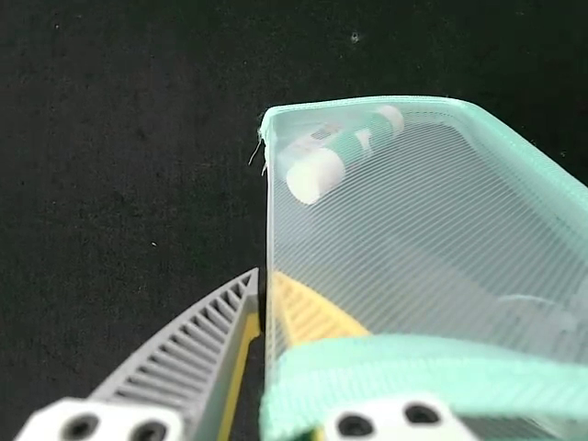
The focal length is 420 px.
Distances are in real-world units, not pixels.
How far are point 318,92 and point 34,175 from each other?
179 mm

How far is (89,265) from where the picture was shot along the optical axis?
24.8cm

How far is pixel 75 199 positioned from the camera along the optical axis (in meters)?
0.252

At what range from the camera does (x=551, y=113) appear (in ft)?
0.773

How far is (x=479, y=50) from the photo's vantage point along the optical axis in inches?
9.46

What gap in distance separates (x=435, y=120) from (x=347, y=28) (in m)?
0.082

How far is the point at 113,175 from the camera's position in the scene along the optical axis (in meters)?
0.252

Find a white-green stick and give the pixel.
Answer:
[335,159]

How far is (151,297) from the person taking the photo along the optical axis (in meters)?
0.244

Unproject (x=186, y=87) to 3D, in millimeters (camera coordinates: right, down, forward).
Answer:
(-59, -77, 253)

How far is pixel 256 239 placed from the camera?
0.242 m

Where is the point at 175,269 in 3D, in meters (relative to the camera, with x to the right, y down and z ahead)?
(-0.063, 0.032, 0.244)

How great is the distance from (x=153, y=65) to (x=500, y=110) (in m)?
0.205

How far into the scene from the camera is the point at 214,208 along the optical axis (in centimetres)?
24.5

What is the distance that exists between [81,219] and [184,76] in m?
0.105
